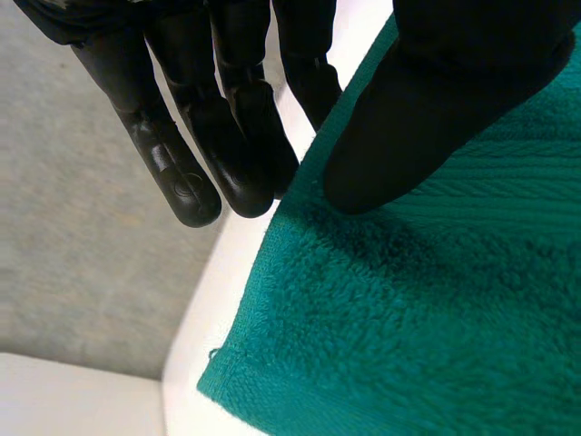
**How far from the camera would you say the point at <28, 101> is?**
507 millimeters

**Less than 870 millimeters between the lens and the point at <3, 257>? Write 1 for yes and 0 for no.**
1

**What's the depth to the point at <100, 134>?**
548 millimeters

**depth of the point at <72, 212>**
550 millimeters

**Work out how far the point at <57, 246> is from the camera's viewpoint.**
550 millimeters

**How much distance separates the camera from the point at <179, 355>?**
587 millimeters

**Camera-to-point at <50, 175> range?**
531 millimeters

